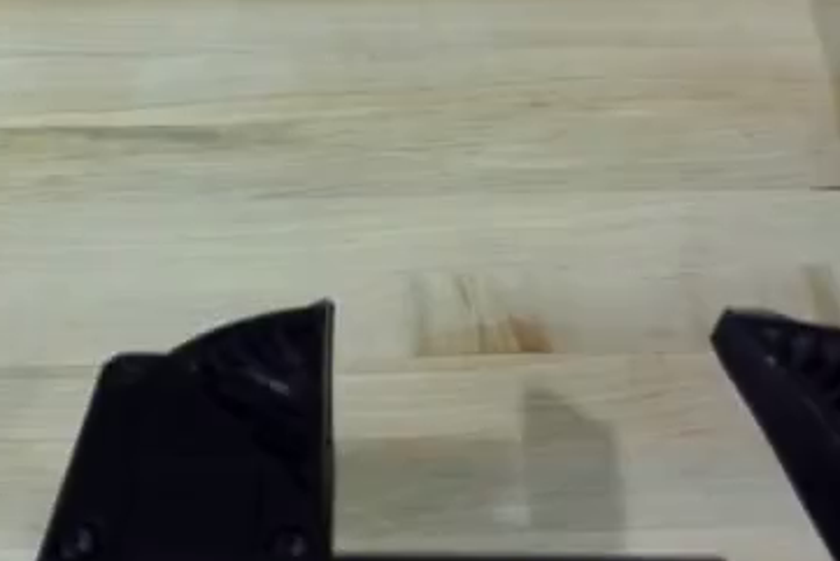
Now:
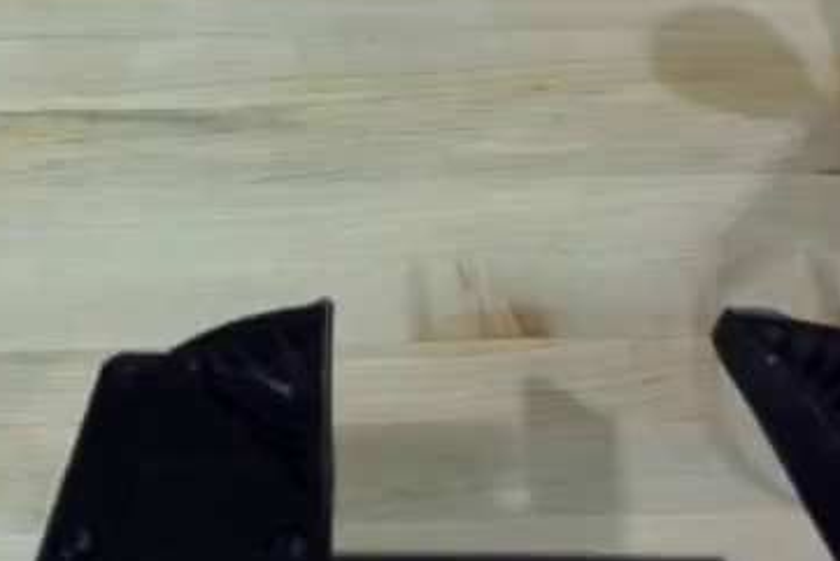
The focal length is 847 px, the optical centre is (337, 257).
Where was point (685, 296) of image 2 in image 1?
[686, 312]
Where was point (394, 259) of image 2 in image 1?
[395, 274]
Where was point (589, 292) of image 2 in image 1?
[589, 307]
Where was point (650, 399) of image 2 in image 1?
[650, 413]
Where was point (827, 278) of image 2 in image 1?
[826, 293]
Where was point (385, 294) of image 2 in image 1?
[385, 309]
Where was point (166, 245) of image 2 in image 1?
[168, 260]
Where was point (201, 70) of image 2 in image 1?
[203, 87]
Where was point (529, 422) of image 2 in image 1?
[529, 437]
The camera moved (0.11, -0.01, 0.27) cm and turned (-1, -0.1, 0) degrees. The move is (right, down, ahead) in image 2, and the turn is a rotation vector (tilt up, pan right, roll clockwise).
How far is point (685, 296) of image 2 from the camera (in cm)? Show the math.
Match in image 1: (686, 312)
Lens distortion: small
With the camera's turn undone = (686, 312) rotated by (1, 0.1, 0) degrees = (687, 297)
Parallax in x = 687 − 685 = 2 px, too small to triangulate
Estimated depth ≈ 46.2 cm
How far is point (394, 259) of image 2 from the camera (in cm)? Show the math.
Match in image 1: (395, 274)
Lens distortion: small
With the camera's turn undone = (395, 274) rotated by (1, 0.1, 0) degrees = (396, 259)
Parallax in x = 396 − 394 = 2 px, too small to triangulate
Estimated depth ≈ 46.5 cm
